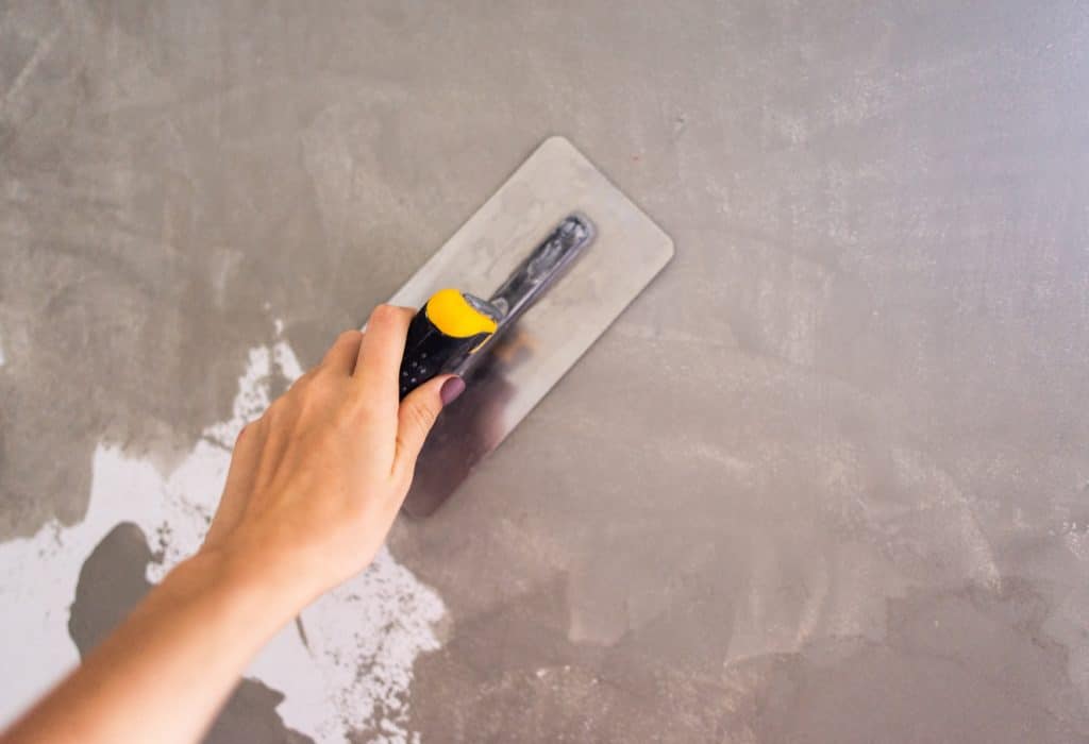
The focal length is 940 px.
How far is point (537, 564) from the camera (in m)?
0.601
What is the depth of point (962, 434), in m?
0.592
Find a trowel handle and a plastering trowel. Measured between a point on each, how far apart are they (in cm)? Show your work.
Trowel handle: pixel (445, 336), depth: about 51.1 cm
Plastering trowel: pixel (517, 274), depth: about 58.4 cm
Offset across the image: about 5.6 cm
Depth offset = 58.4 - 51.1 = 7.3 cm
Straight-line distance = sqrt(offset across the image^2 + depth offset^2) = sqrt(5.6^2 + 7.3^2) = 9.2 cm
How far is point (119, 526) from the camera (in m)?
0.623
